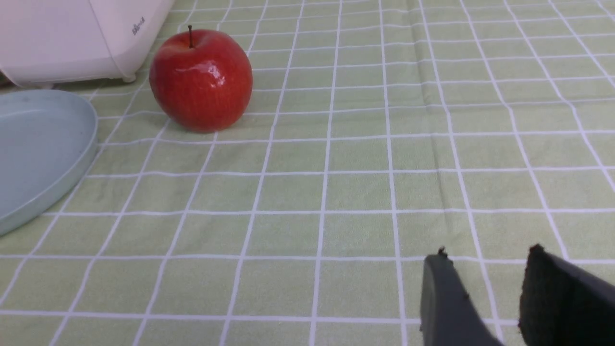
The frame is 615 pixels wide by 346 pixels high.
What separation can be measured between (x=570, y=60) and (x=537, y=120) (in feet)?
0.342

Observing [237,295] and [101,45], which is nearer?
[237,295]

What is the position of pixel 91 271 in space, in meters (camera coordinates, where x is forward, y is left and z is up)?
(0.277, 0.143, -0.058)

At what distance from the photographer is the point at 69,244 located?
0.974ft

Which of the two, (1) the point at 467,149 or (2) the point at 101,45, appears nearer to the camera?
(1) the point at 467,149

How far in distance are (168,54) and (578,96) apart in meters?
0.330

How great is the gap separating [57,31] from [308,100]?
0.742 feet

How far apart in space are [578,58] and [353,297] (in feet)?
1.060

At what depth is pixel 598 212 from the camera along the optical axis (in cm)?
27.1

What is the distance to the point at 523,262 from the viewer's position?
0.250 meters

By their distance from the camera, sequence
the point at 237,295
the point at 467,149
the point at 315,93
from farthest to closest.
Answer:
the point at 315,93, the point at 467,149, the point at 237,295

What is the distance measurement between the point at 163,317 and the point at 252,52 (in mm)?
316

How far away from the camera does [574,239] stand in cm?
25.8

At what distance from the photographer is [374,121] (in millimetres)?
363

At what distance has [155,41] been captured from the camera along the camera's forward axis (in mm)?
518

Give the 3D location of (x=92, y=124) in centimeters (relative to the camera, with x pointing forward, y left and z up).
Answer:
(37.8, 19.3, 4.9)

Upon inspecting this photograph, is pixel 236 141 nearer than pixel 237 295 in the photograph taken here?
No

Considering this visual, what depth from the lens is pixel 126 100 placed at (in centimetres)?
42.4

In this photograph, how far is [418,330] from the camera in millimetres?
227

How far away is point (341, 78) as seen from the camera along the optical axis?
1.377ft

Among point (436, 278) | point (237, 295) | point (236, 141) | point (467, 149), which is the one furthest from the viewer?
point (236, 141)

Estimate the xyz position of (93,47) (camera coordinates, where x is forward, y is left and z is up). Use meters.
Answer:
(0.394, 0.201, 0.120)

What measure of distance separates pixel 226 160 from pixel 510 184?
210mm
